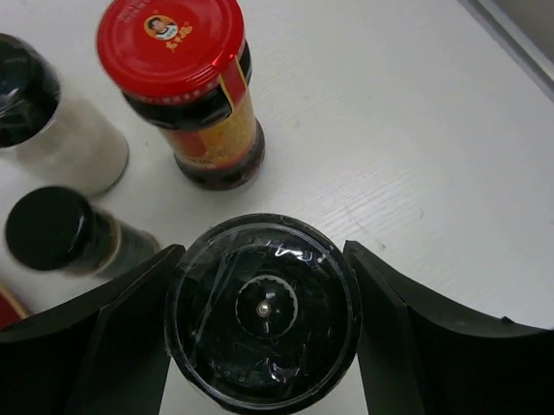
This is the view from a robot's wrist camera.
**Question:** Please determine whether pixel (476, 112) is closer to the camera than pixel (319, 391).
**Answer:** No.

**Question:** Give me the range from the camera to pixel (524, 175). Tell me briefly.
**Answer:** About 27.8 cm from the camera.

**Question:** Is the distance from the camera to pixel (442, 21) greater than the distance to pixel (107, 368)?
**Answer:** Yes.

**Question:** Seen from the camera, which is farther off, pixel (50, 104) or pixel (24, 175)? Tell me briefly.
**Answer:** Pixel (24, 175) is more distant.

